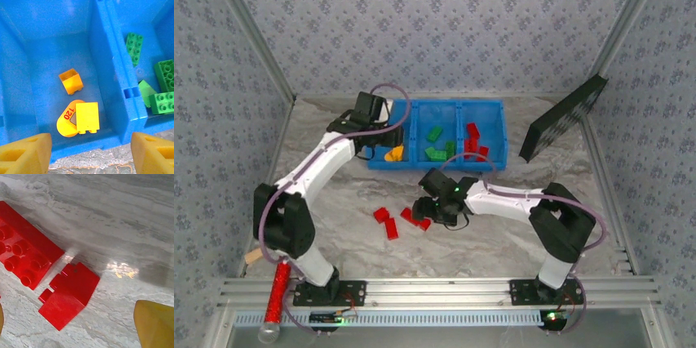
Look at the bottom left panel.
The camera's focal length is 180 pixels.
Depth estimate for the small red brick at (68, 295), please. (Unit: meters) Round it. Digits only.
0.10
